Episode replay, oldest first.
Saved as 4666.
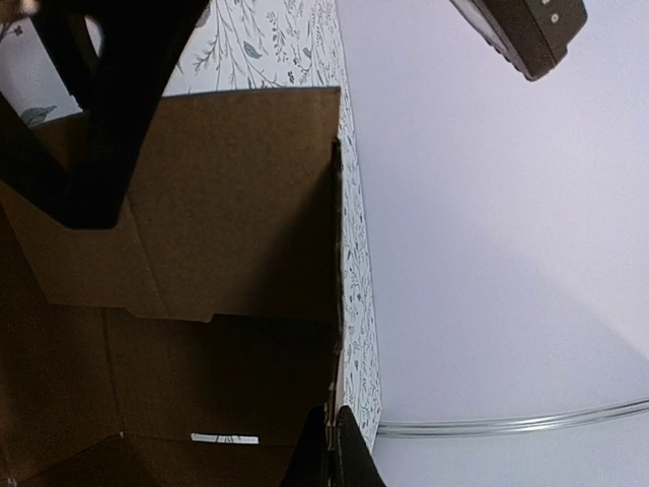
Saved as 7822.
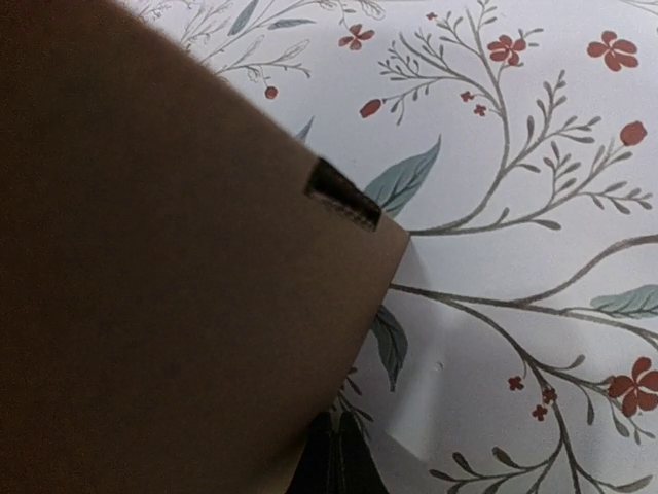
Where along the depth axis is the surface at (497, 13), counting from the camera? Approximately 9.2 cm
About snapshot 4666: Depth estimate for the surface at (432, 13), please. Approximately 57.1 cm
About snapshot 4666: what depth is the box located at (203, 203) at Approximately 7.4 cm
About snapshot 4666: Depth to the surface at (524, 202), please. Approximately 61.4 cm
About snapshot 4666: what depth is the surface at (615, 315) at Approximately 59.8 cm
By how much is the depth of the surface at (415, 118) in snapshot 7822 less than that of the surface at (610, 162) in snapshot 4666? 43.6 cm
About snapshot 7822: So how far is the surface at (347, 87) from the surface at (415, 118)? Approximately 3.1 cm
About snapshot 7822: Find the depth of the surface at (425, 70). Approximately 10.3 cm
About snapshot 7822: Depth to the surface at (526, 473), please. Approximately 6.8 cm
